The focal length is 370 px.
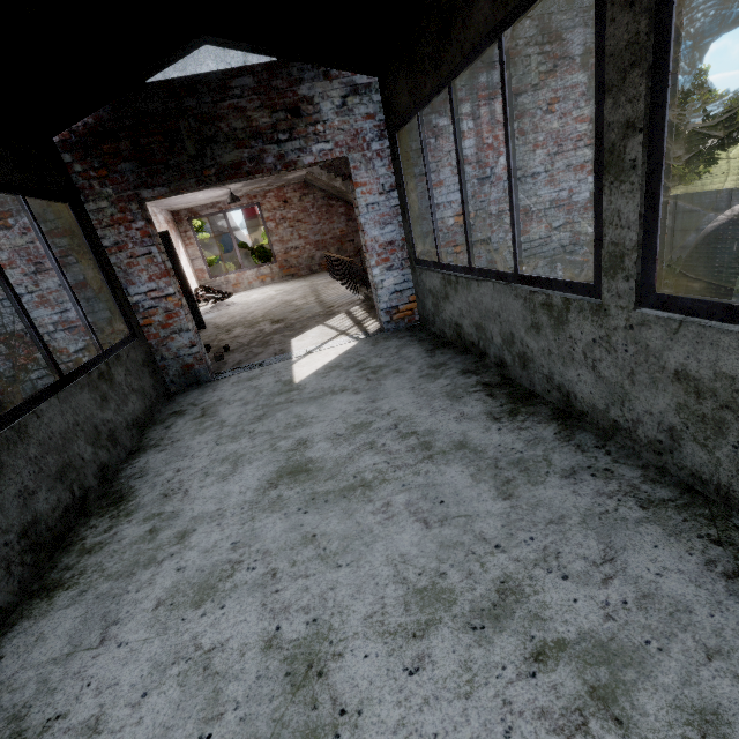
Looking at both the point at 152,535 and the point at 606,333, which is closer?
the point at 606,333

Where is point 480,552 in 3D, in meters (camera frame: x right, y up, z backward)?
(0.51, -0.83, -1.68)

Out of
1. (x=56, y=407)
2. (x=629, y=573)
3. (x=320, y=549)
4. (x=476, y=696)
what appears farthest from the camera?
(x=56, y=407)

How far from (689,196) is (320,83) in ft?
80.8

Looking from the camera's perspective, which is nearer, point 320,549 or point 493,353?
point 320,549

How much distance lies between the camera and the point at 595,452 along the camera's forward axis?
2109mm

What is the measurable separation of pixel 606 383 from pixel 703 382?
54 centimetres

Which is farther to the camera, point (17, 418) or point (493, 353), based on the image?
point (493, 353)

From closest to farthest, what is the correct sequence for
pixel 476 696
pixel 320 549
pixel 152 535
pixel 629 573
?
pixel 476 696 < pixel 629 573 < pixel 320 549 < pixel 152 535

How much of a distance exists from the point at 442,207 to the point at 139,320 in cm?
401

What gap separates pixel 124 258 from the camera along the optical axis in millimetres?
4180

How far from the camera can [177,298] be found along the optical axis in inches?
175

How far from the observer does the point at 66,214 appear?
394cm

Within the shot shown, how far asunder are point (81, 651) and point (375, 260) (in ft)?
14.3

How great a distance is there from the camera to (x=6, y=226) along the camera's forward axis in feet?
12.7

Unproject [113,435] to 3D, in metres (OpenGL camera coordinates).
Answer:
(-2.27, -0.59, -3.28)

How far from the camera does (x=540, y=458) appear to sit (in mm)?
2154

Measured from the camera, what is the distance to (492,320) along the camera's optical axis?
3176mm

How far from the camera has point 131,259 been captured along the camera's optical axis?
13.8 feet

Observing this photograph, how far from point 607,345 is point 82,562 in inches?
129

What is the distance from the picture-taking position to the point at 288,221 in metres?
13.8

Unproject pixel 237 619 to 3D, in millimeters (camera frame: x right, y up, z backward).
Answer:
(-586, -1108, -1638)

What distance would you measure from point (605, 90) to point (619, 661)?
7.29 feet
